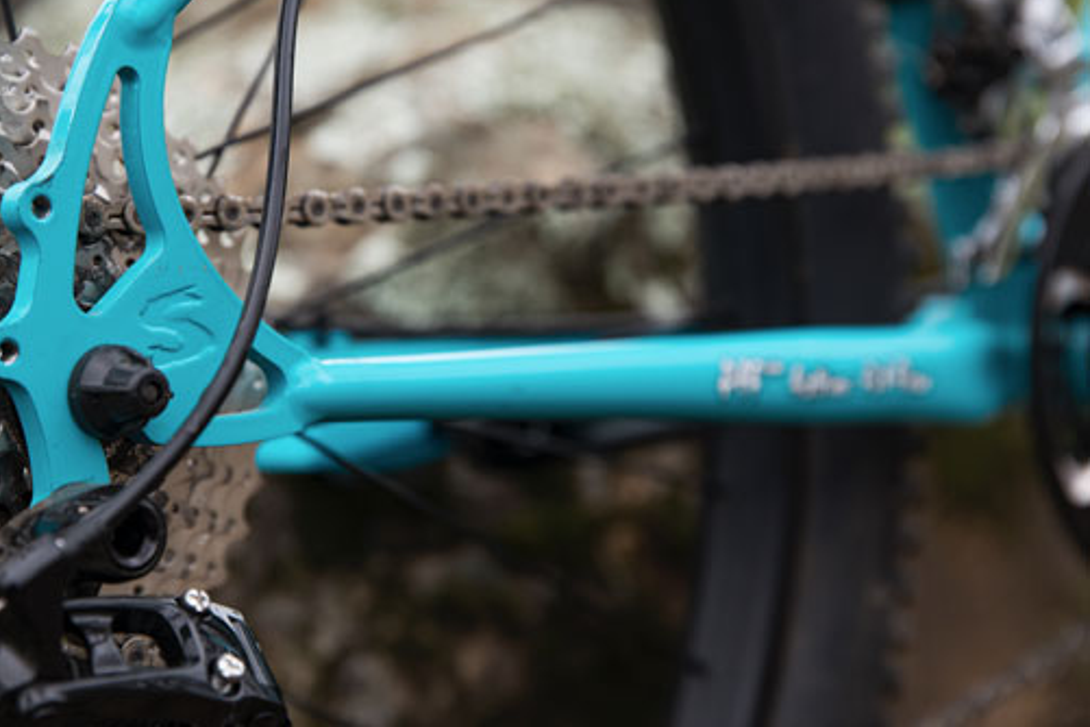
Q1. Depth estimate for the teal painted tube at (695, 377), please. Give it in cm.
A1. 75.0 centimetres

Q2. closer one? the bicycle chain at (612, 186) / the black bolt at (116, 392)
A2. the black bolt

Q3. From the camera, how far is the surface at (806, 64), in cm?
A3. 84.4 centimetres

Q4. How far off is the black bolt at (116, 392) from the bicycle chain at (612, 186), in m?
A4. 0.240 metres

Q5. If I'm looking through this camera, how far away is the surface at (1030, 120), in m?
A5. 0.866 metres

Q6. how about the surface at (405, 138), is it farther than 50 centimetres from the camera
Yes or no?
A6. yes

